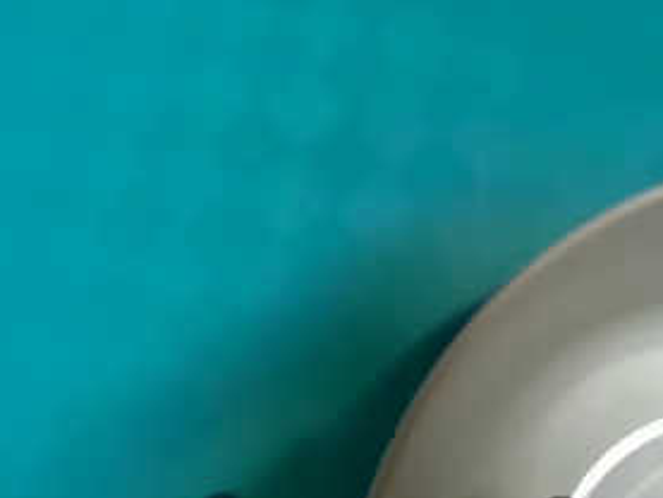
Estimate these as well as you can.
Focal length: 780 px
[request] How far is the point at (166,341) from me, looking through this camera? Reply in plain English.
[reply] Around 14.4 cm.
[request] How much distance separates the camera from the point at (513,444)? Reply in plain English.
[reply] It's about 12.3 cm away.
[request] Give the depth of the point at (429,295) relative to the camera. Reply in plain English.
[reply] I'd say 14.1 cm.
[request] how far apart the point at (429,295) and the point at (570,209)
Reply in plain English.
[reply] roughly 3.1 cm
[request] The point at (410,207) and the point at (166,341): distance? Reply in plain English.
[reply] It's about 5.1 cm.
